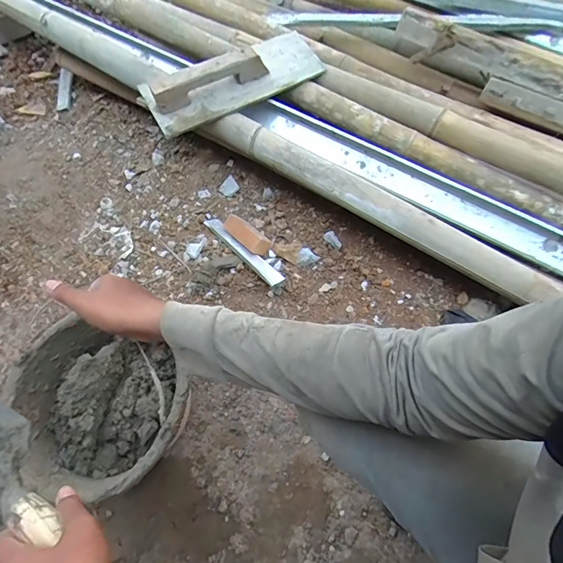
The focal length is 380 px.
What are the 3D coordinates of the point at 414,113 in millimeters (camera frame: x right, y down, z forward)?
(274, -346, 784)

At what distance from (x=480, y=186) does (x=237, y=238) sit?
50.8cm

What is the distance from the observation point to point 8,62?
3.699ft

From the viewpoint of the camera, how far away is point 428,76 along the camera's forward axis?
965mm

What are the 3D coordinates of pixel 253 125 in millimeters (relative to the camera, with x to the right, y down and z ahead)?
(-58, -325, 791)

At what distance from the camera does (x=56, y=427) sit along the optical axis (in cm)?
62.0

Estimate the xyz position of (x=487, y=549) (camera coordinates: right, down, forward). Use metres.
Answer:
(0.211, 0.276, 0.390)

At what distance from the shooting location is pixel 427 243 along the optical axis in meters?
0.71

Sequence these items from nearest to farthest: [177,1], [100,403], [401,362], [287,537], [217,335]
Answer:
[401,362] < [217,335] < [100,403] < [287,537] < [177,1]

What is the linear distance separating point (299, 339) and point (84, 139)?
0.90 m

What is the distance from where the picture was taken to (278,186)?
0.92 metres

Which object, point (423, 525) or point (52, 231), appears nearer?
point (423, 525)

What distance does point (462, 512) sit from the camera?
1.313ft

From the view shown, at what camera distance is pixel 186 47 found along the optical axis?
0.91 meters

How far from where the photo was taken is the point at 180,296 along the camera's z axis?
812mm

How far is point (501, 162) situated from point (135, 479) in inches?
33.18

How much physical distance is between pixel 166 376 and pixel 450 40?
942 millimetres

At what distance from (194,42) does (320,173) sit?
474mm

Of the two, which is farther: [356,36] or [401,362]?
[356,36]

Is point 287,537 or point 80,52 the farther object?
point 80,52

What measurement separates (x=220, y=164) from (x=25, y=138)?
21.20 inches

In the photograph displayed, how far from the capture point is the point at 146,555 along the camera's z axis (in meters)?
0.65

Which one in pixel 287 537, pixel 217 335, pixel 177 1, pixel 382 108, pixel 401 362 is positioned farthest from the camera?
pixel 177 1
